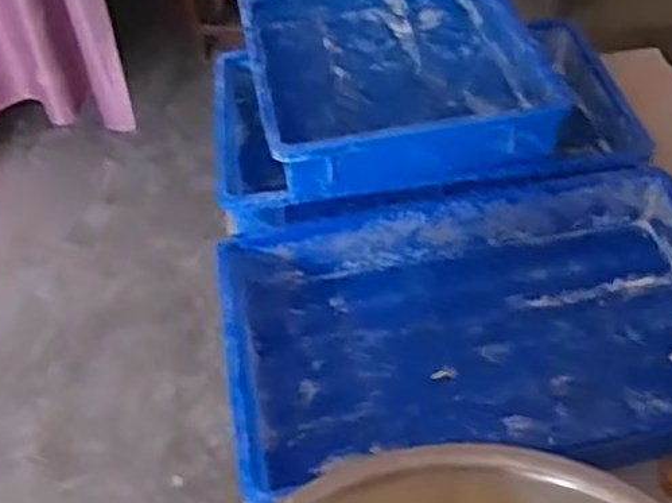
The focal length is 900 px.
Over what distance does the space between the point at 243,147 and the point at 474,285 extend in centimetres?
37.8

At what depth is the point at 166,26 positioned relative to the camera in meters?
2.767

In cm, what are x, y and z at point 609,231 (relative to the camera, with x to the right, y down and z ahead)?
(29.5, -2.2, 95.2)

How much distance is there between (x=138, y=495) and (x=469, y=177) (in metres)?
1.050

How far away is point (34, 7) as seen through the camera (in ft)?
7.139

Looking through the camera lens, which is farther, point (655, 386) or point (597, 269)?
point (597, 269)

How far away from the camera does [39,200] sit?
235.2 centimetres

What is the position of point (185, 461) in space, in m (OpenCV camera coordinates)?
(-0.281, 0.394, 1.701)

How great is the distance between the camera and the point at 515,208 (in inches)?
36.10

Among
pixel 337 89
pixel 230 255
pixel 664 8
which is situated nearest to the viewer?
pixel 230 255

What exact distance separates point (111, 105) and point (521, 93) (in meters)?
1.510

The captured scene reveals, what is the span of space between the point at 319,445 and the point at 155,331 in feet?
3.656

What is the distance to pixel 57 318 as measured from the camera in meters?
1.997

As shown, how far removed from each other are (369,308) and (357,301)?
1.5cm

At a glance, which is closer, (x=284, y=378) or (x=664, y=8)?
(x=284, y=378)

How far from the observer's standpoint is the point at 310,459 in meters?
0.774

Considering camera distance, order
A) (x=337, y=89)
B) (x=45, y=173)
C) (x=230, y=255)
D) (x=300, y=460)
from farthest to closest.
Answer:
(x=45, y=173), (x=337, y=89), (x=230, y=255), (x=300, y=460)

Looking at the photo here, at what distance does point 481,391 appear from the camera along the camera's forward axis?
81.0 cm

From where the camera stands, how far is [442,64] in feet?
3.574

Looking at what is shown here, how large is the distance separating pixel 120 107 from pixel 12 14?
1.084ft

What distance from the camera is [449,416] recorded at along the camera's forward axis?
2.626 ft

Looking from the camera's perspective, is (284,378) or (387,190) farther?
(387,190)

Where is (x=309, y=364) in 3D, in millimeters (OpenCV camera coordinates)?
(-25, 107, 850)
